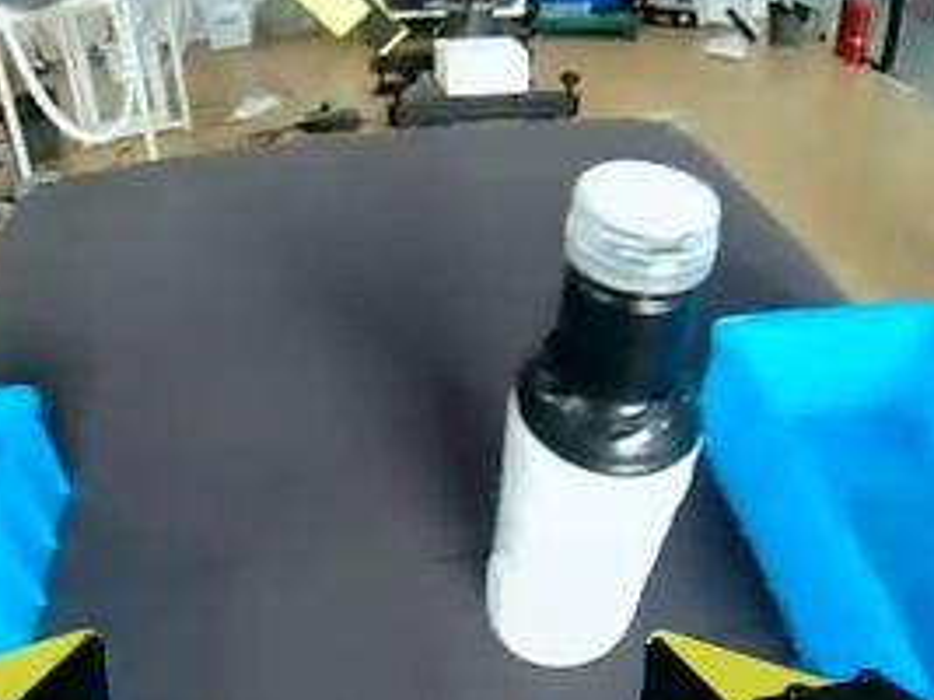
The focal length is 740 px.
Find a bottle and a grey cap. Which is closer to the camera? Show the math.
Bottle: pixel (599, 446), depth ≈ 20.7 cm
Grey cap: pixel (645, 218), depth ≈ 17.5 cm
Compare the depths: 17.5 < 20.7
Closer: grey cap
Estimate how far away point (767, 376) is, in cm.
36.2
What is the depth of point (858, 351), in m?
0.361
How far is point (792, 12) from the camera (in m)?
3.483
